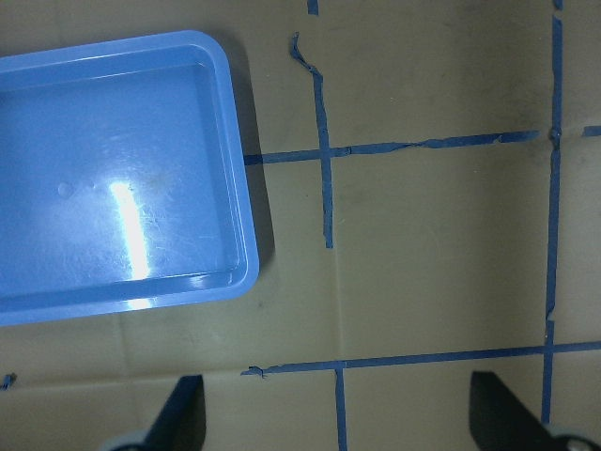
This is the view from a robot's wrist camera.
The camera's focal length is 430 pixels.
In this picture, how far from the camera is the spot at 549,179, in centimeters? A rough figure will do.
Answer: 45 centimeters
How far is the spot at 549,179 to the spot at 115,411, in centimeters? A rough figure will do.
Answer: 55 centimeters
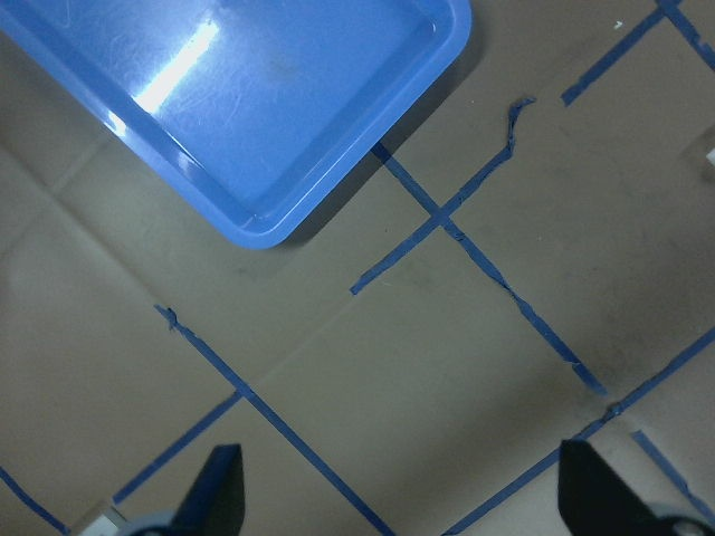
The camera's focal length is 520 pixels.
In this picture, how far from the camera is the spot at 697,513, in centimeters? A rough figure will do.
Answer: 48 centimeters
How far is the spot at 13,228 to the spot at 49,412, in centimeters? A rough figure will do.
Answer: 18 centimeters
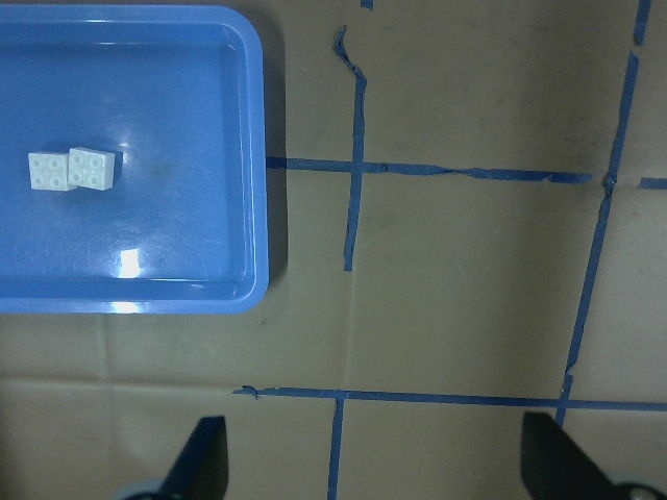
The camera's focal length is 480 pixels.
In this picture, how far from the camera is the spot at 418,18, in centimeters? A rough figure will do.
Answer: 41 centimeters
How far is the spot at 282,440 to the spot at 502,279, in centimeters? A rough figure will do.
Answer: 29 centimeters
